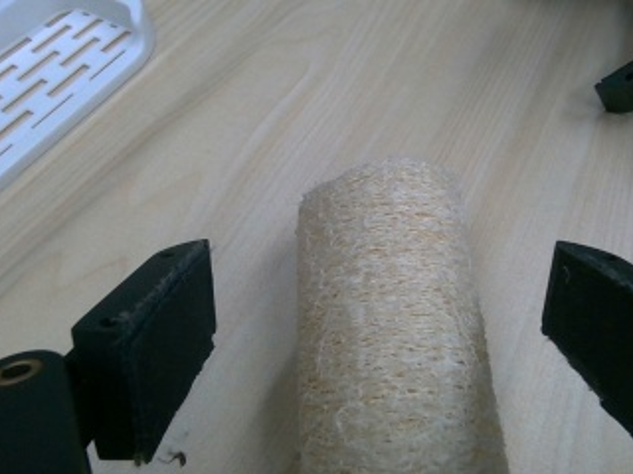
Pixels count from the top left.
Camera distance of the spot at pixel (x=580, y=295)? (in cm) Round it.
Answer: 8
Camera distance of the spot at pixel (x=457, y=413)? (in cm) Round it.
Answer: 8
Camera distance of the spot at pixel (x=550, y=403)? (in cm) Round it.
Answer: 13
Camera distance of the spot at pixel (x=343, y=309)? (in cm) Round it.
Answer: 10
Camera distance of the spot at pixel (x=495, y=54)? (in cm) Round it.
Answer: 20
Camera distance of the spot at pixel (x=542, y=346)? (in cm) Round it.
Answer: 13
